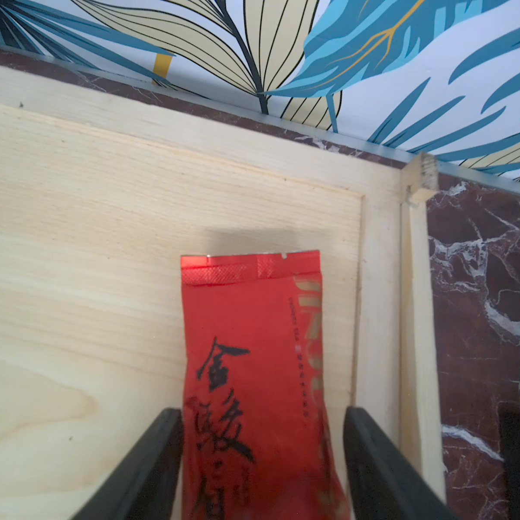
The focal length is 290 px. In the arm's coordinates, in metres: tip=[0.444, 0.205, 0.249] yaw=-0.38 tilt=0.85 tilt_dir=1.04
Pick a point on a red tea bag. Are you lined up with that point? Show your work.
Red tea bag: at (258, 470)
Spot straight below the gripper: (263, 422)
Gap right in the picture ≈ -0.002 m
Gap up in the picture ≈ -0.012 m
Picture right, in the arm's axes = (cos(yaw), sin(yaw)) = (cos(-0.38), sin(-0.38)) = (0.929, -0.371)
Picture up, in the arm's axes = (-sin(yaw), cos(yaw)) = (0.371, 0.929)
Move = gap right × picture right + gap up × picture up = -0.002 × (0.929, -0.371) + (-0.012) × (0.371, 0.929) = (-0.006, -0.010) m
Target = tip + move = (0.444, 0.205) + (-0.006, -0.010) = (0.438, 0.195) m
Length of the move = √((-0.006)² + (-0.010)²) = 0.012 m
Lined up (within 0.02 m)? 0.012 < 0.02, so yes
